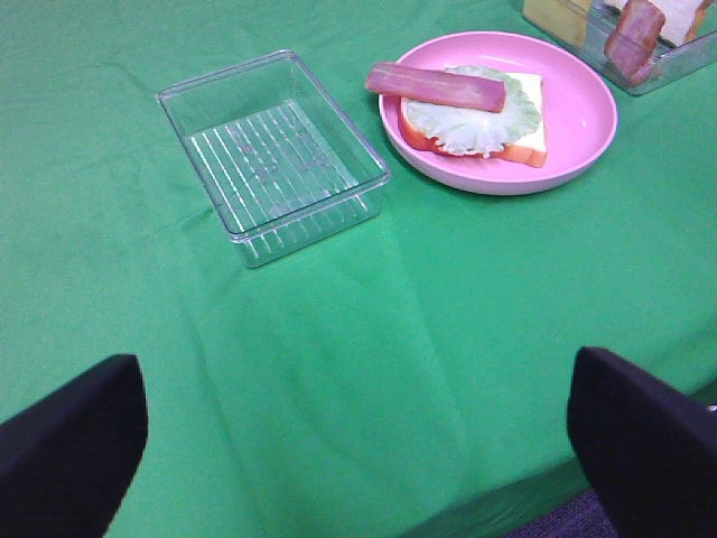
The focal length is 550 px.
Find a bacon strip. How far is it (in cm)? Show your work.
Position in the image: (389, 79)
Opposite edges: (369, 75), (504, 98)
Size in pixels = √((504 - 369)² + (98 - 75)²) = 137 px
Actual size ≈ 12.4 cm
Depth = focal length × actual size / size in pixels = 550 × 12.4 / 137 = 49.8 cm
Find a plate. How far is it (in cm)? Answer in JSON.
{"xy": [578, 105], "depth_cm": 52.4}
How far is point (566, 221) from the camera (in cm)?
45.5
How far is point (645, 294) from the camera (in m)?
0.41
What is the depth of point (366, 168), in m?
0.45
